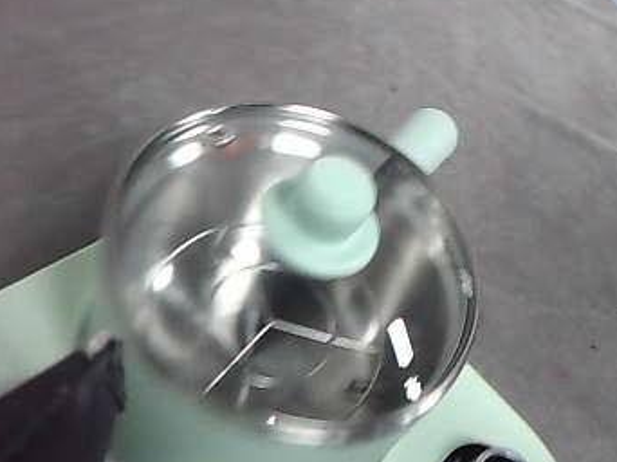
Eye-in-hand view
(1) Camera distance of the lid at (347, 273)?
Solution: The range from the camera to the lid at (347, 273) is 33.4 centimetres.
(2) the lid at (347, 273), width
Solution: In reality, the lid at (347, 273) is 15.0 centimetres wide.
